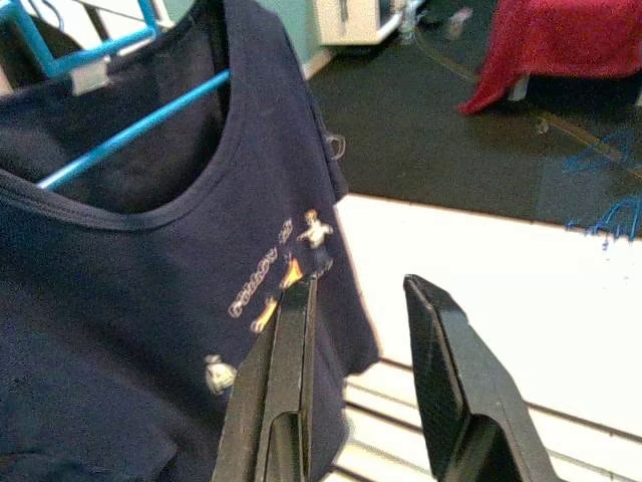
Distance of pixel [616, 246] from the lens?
Around 968 millimetres.
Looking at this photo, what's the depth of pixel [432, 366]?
Around 83 millimetres.
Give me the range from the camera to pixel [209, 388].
Around 315 millimetres.
